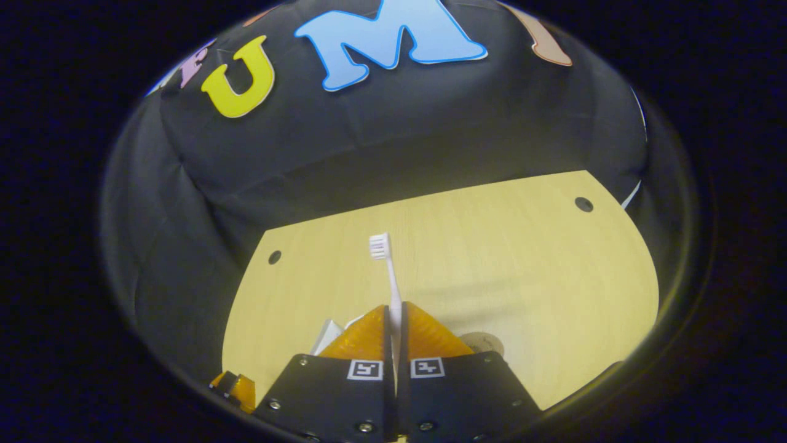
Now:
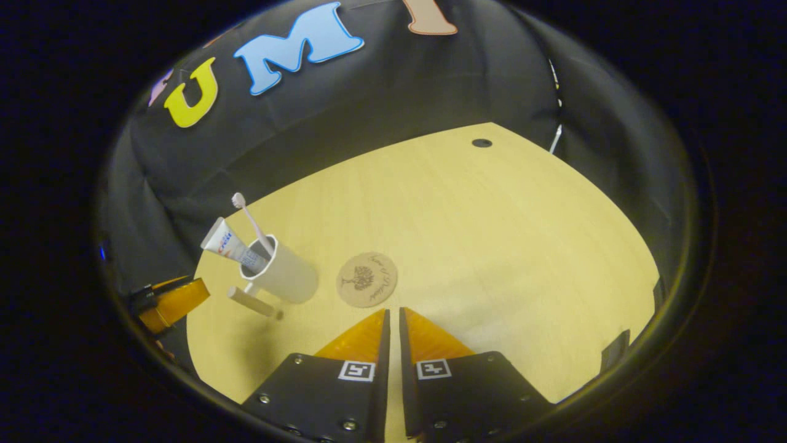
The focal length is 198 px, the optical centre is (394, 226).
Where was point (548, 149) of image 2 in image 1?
[622, 203]
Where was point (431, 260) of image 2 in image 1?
[533, 345]
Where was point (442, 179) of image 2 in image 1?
[552, 248]
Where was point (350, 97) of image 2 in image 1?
[461, 118]
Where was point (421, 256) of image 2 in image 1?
[525, 340]
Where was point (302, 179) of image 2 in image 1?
[382, 202]
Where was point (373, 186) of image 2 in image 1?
[480, 242]
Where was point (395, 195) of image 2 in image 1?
[506, 261]
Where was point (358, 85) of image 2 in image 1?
[474, 105]
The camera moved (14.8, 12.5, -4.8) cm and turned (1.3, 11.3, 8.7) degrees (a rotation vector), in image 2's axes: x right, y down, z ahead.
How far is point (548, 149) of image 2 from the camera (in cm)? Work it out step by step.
Same point in image 1: (622, 203)
Lens distortion: too large to triangulate
Depth by eye: about 55.4 cm
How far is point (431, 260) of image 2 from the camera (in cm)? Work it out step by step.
Same point in image 1: (533, 345)
Lens distortion: too large to triangulate
Depth by eye: about 27.9 cm
